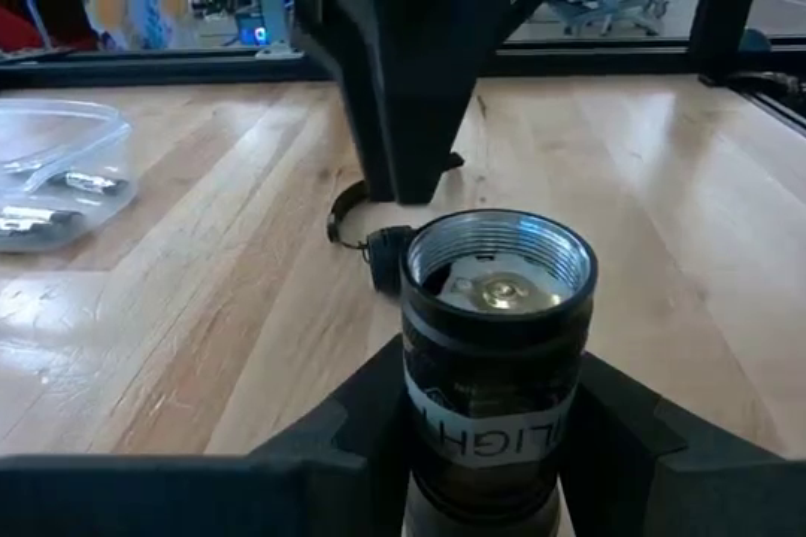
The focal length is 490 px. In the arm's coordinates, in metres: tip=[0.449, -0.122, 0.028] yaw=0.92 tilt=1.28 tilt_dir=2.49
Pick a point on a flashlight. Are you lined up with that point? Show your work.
Flashlight: at (497, 266)
Going straight down, the gripper lands at: (475, 355)
Error right in the picture ≈ 0.003 m
Error up in the picture ≈ -0.012 m (as if seen from straight overhead; perspective puts the point's pixel above the landing spot)
Picture right, in the arm's axes = (cos(yaw), sin(yaw)) = (cos(0.92), sin(0.92)) = (0.606, 0.796)
Picture up, in the arm's axes = (-sin(yaw), cos(yaw)) = (-0.796, 0.606)
Move = error right × picture right + error up × picture up = 0.003 × (0.606, 0.796) + (-0.012) × (-0.796, 0.606) = (0.011, -0.005) m
New position = tip + move = (0.449, -0.122) + (0.011, -0.005) = (0.460, -0.127) m
Length of the move = √(0.011² + (-0.005)²) = 0.012 m
Lined up (within 0.02 m)? 0.012 < 0.02, so yes
